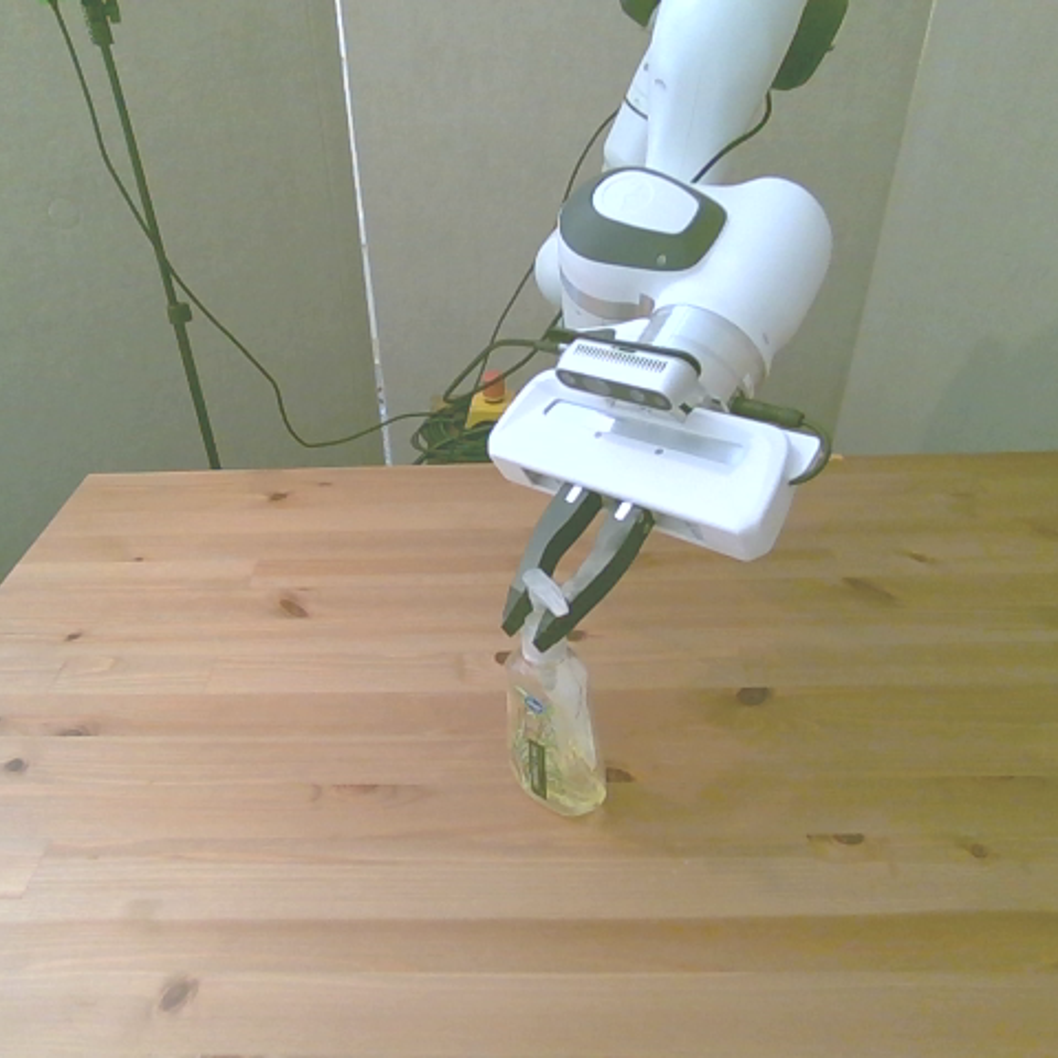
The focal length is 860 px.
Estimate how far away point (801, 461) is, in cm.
48.9
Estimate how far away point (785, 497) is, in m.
0.484
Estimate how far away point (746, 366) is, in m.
0.527
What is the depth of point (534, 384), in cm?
58.6
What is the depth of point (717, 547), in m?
0.498
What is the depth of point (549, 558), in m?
0.524
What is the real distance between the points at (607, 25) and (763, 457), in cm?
37.5
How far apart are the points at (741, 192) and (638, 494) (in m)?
0.221
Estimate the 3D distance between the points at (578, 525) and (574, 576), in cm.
4.3
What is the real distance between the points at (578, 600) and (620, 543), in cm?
4.2
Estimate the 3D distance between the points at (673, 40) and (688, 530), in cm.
39.4
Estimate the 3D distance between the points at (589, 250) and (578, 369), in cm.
7.6
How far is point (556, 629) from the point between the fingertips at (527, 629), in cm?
1.9
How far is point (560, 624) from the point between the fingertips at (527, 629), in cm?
2.1
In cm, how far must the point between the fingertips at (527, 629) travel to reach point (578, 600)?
3.5
